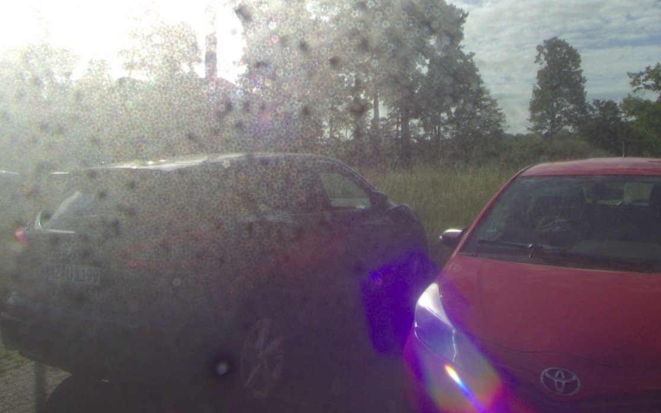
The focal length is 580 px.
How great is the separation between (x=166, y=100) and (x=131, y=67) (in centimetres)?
882

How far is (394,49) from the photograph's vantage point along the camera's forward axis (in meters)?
47.8

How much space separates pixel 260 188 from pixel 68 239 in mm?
1214

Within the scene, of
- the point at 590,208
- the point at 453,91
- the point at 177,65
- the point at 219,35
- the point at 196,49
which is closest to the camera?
the point at 590,208

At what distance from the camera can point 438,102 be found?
46.8 metres

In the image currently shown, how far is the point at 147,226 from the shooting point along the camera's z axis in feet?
10.9

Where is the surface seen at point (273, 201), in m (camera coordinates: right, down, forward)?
(-0.41, -0.04, 4.08)

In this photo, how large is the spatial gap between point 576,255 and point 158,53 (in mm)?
69038

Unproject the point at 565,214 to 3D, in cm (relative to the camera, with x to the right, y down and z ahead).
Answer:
(182, 6, 464)

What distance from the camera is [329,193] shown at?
186 inches

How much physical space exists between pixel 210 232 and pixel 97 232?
64 cm

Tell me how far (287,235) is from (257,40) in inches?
1834

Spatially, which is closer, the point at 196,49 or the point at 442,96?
the point at 442,96

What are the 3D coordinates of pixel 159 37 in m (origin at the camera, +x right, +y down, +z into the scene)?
(-20.31, -19.10, 66.90)

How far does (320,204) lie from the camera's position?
14.7 feet

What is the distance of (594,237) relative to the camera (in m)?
4.36

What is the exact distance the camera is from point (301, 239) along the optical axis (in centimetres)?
404

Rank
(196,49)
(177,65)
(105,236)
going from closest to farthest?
(105,236)
(177,65)
(196,49)

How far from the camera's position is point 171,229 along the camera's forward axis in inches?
128

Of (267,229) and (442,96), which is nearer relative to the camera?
(267,229)

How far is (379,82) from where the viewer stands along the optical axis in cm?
4786

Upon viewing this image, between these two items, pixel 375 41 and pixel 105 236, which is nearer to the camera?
pixel 105 236

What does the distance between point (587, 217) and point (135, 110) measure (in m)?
70.9
